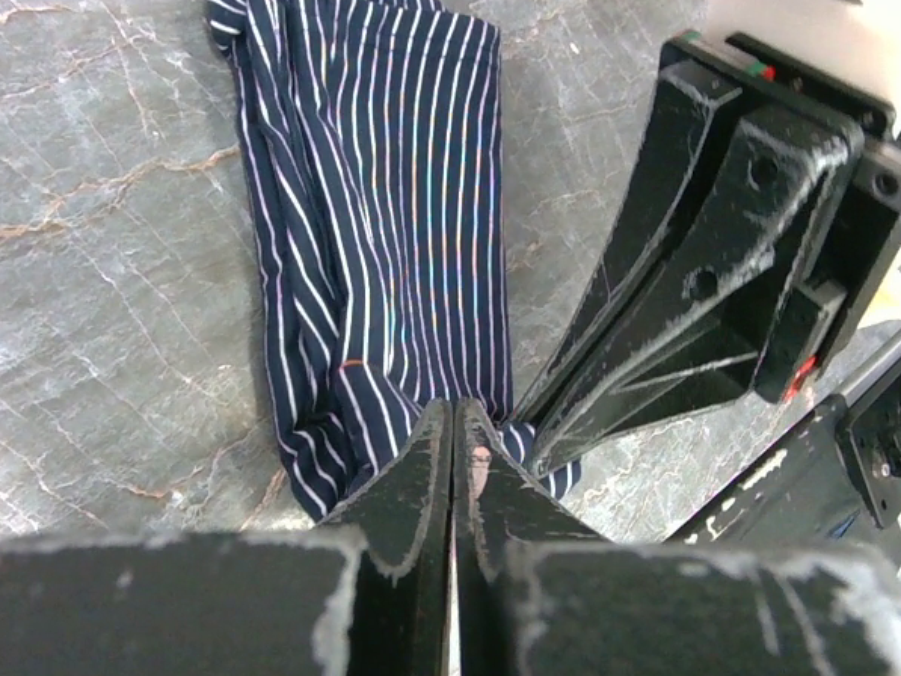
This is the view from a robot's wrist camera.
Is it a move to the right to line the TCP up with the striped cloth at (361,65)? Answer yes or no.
No

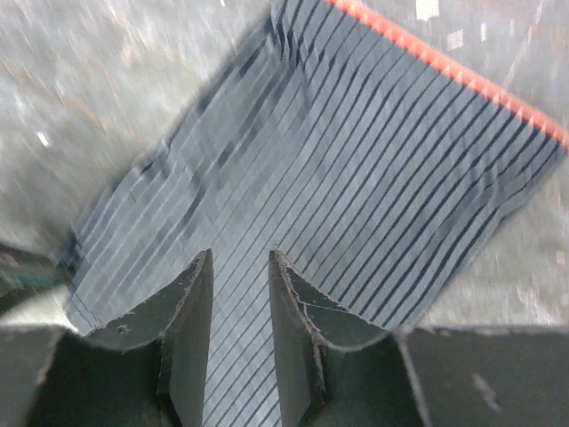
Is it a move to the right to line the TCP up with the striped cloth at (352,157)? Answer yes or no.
Yes

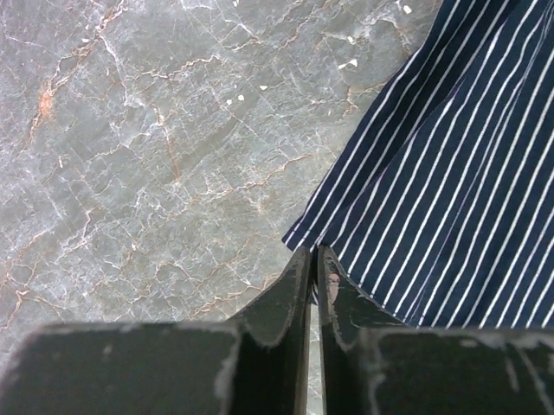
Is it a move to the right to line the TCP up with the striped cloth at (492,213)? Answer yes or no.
Yes

